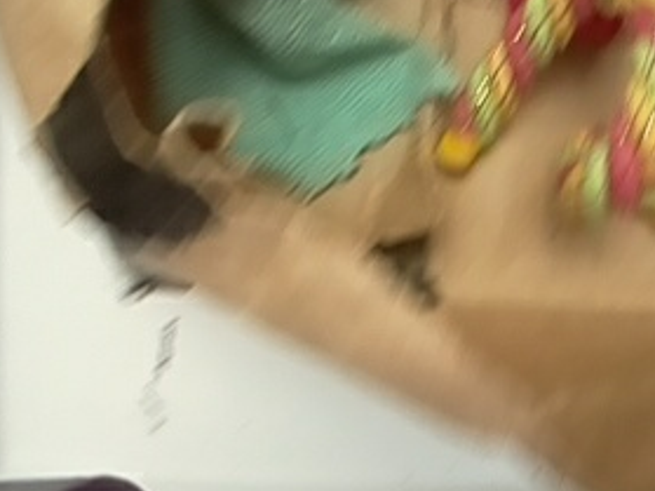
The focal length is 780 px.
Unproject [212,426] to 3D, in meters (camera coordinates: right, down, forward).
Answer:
(-0.039, 0.061, 0.268)

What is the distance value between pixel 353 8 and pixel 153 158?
0.152 m

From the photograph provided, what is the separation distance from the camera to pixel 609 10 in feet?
0.632

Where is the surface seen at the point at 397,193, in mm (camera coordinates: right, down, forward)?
(22, -16, 248)

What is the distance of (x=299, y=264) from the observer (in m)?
0.127

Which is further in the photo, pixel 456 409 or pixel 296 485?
pixel 296 485

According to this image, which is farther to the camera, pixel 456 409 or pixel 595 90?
pixel 595 90

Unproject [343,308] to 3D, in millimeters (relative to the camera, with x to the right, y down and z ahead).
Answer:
(2, 10, 126)

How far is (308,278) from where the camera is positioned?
127mm

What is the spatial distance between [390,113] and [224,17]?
0.060m

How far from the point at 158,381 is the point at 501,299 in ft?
0.390

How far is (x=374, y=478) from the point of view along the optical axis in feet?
0.860

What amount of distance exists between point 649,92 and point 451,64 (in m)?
0.091

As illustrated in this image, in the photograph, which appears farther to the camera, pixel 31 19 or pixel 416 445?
pixel 416 445

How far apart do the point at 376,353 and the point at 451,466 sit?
14.9cm

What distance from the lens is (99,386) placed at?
273 mm

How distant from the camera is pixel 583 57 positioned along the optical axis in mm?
247

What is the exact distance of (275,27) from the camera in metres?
0.229

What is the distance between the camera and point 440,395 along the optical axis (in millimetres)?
123

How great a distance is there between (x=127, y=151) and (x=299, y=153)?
0.128 m

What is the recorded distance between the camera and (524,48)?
21.9 centimetres
